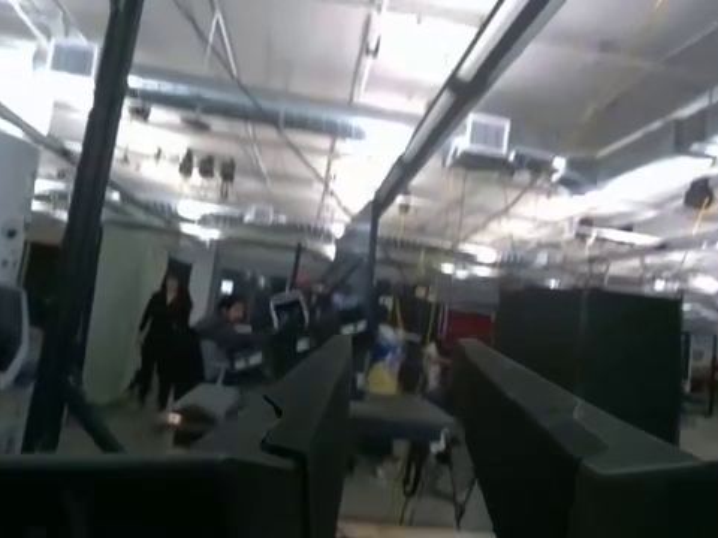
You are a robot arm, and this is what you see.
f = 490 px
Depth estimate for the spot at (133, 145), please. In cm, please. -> 450.2 cm
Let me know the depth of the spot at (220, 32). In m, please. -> 3.222 m
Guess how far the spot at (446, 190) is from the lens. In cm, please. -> 465.7 cm
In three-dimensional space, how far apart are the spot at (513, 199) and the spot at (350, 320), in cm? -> 444.4 cm
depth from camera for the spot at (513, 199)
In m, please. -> 4.744 m
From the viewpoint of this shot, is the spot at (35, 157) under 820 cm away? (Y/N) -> Y
